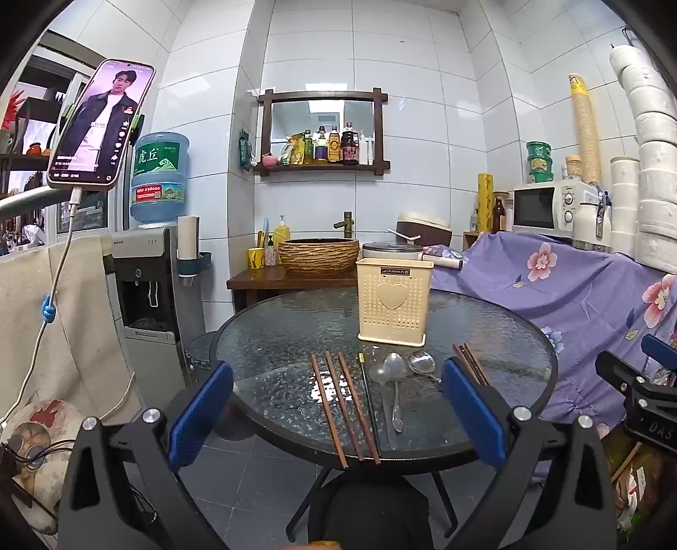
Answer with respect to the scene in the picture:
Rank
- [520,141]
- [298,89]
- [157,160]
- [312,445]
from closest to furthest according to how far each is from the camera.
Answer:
[312,445] → [157,160] → [520,141] → [298,89]

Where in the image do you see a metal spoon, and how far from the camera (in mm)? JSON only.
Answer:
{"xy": [394, 385], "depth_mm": 362}

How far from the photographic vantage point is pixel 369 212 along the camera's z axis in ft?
4.859

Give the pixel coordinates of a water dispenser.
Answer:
(148, 288)

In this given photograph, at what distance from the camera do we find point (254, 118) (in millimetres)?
1262

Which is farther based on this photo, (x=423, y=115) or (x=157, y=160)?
(x=423, y=115)

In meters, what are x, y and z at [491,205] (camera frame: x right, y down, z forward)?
(0.897, -0.472, 1.282)

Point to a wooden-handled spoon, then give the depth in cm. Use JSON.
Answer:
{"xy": [423, 365], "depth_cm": 38.7}

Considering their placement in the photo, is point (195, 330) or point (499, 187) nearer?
point (195, 330)

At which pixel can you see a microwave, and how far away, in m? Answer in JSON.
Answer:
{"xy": [550, 207], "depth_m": 0.811}

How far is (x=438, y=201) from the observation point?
1.473 meters

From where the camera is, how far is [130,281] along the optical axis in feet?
2.753

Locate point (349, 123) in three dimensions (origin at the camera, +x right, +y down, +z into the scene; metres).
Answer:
(0.065, -0.935, 1.280)

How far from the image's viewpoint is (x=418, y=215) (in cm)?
129.4

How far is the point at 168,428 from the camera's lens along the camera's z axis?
64 mm

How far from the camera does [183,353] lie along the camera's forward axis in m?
0.935

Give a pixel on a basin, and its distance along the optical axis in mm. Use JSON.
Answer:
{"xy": [317, 254], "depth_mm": 1089}

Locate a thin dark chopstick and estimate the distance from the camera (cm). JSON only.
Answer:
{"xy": [367, 389], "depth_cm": 35.5}

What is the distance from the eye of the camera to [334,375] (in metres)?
0.396

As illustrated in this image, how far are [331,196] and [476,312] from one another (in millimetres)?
1083

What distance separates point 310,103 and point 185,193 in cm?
92.4

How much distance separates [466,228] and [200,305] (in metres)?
1.614

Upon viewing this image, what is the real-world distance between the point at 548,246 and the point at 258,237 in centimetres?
145.8
